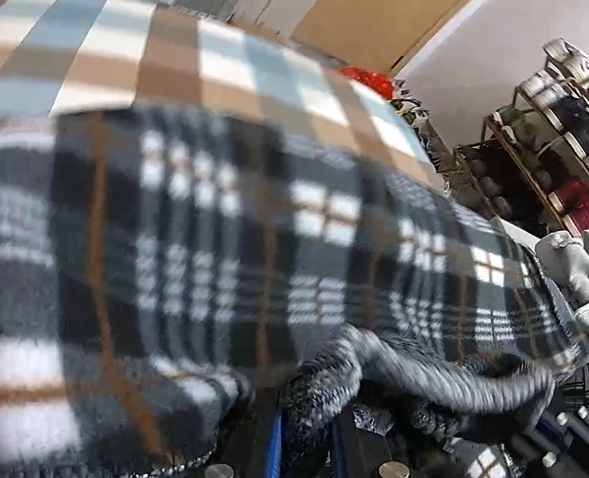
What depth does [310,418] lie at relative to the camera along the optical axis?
0.097m

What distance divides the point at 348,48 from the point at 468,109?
73.0cm

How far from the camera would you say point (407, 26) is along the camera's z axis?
6.083 feet

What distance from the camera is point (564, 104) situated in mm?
1079

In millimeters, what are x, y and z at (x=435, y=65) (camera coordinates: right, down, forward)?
(820, -1080, 2008)

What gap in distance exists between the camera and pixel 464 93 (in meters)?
1.826

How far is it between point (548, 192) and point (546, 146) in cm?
18.9

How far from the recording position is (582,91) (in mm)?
1036

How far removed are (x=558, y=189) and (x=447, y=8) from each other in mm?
1298

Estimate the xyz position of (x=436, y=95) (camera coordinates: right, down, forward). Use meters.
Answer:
(0.802, -0.863, 1.987)

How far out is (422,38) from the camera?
75.78 inches

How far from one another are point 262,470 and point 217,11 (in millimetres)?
1205

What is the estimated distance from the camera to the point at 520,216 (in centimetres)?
133.4

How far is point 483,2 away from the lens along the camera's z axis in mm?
1721

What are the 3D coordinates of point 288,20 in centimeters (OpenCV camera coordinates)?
(-3.0, -84.1, 127.5)

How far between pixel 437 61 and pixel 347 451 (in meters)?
2.385

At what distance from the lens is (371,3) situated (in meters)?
1.707
